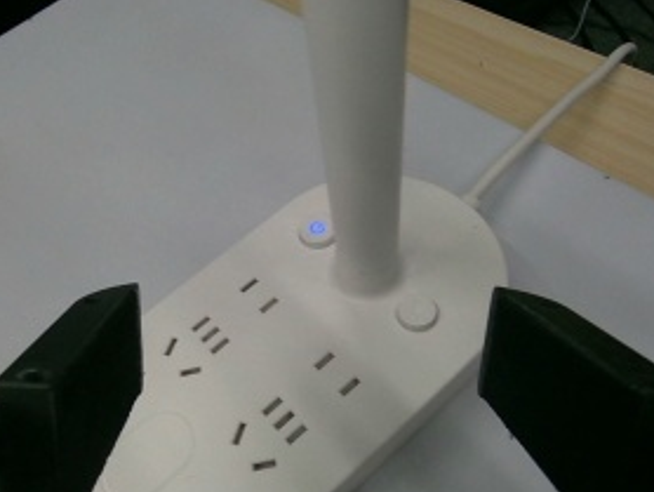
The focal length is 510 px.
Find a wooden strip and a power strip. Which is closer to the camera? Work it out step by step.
Wooden strip: at (650, 130), depth ≈ 26.0 cm
Power strip: at (299, 375), depth ≈ 17.9 cm
Comparison: 17.9 < 26.0
Closer to the camera: power strip
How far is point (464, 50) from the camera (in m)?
0.316
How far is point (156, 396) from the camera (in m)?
0.186
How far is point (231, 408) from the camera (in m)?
0.178
